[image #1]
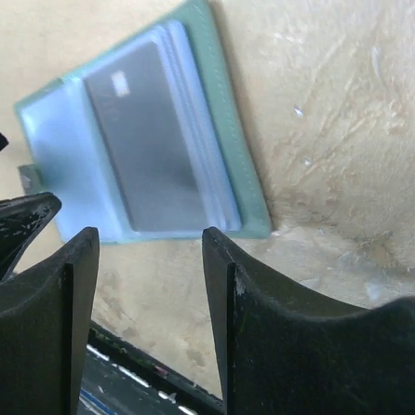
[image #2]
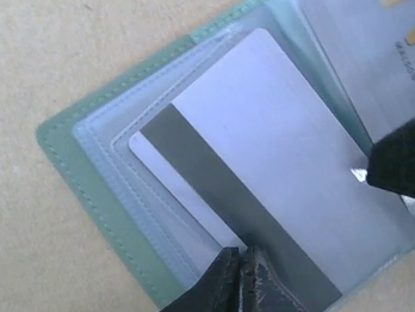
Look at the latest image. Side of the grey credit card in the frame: right.
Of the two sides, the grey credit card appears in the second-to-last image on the left.
